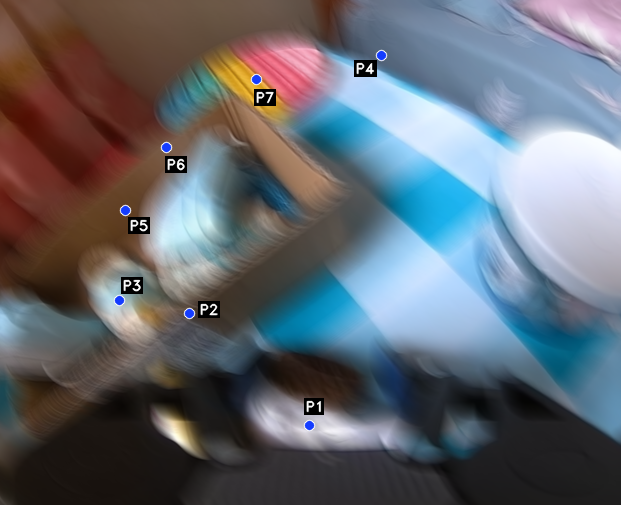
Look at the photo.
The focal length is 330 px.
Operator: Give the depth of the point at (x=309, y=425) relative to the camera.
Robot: 0.126 metres.
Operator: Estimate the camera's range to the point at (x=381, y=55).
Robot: 0.765 metres.
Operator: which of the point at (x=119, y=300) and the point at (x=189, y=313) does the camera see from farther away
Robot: The point at (x=119, y=300).
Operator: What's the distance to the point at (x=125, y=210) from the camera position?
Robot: 0.224 metres.
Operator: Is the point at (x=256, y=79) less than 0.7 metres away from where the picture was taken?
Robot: Yep.
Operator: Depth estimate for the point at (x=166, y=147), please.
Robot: 0.213 metres.
